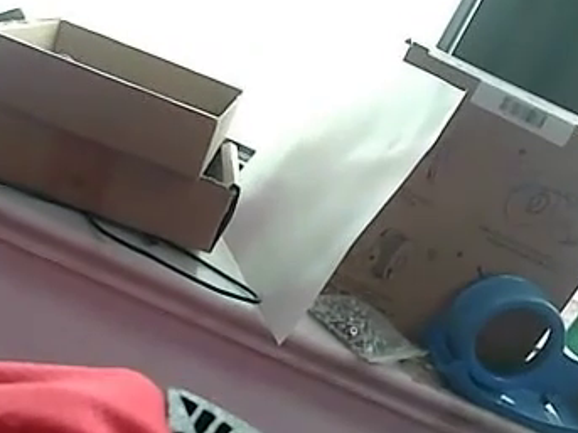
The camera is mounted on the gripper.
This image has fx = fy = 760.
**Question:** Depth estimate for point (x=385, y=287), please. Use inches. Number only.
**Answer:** 25

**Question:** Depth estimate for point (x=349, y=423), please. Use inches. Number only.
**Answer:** 23

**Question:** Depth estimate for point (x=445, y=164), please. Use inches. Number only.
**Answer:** 24

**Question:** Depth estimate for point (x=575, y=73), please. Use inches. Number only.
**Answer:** 32

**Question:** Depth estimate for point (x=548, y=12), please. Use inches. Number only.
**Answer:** 32

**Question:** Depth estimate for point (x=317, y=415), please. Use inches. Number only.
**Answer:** 23

